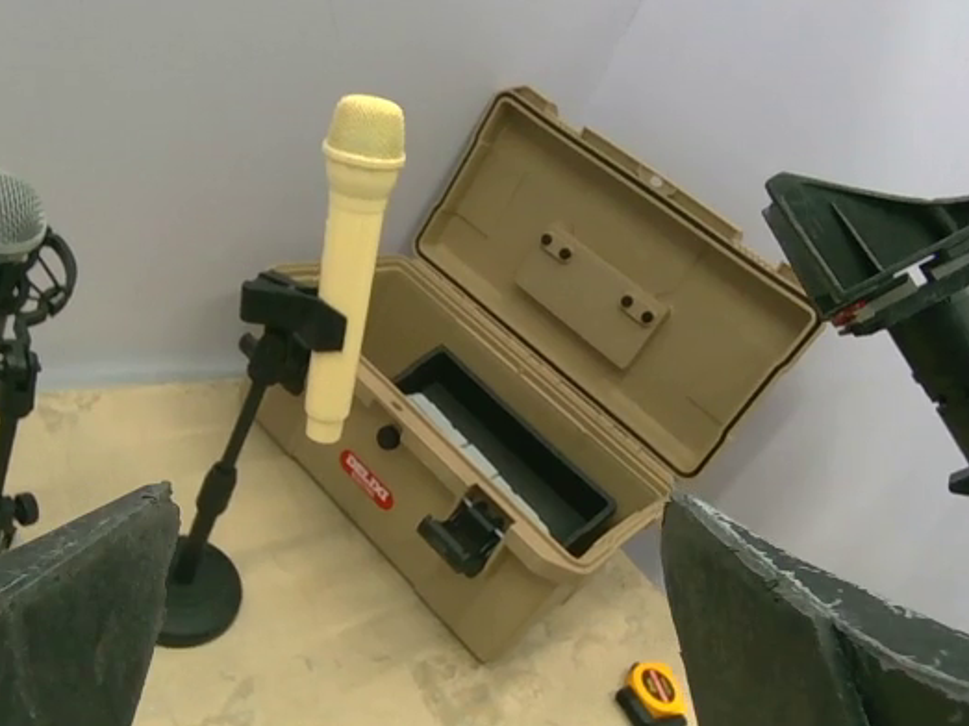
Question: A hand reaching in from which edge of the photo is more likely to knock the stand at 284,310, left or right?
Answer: Left

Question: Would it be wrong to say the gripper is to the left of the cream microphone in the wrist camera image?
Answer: Yes

